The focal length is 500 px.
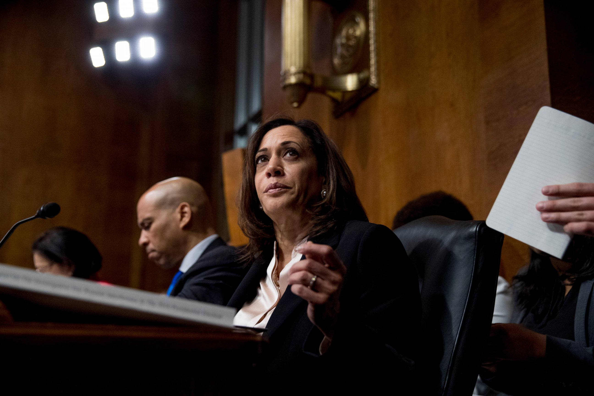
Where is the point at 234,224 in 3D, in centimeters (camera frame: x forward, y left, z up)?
(325, 41, -18)

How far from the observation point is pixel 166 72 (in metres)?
6.30

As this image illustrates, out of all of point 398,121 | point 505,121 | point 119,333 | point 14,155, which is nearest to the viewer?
point 119,333

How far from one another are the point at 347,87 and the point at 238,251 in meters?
1.45

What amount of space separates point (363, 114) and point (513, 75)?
114cm

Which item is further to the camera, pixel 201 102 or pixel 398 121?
pixel 201 102

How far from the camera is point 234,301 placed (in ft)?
4.90

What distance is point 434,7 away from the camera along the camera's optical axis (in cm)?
242

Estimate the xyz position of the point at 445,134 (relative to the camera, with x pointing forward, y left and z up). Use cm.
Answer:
(227, -68, 29)

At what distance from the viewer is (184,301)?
68 cm

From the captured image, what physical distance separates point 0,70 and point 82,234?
3.46m

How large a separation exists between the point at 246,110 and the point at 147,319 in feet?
16.7

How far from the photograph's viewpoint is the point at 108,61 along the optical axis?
5.89 metres

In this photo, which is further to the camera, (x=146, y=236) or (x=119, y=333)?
(x=146, y=236)

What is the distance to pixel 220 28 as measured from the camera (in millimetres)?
6527

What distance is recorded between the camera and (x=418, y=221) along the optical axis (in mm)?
1467

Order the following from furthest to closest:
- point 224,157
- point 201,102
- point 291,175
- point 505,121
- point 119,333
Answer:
1. point 201,102
2. point 224,157
3. point 505,121
4. point 291,175
5. point 119,333

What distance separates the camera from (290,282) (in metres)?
0.89

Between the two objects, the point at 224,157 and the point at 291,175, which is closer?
the point at 291,175

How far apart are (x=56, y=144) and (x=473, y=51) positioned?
4.74 metres

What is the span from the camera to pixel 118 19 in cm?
460

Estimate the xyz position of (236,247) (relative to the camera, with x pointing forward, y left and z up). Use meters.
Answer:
(2.32, 0.28, -0.23)

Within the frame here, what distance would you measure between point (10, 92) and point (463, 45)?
16.2 ft
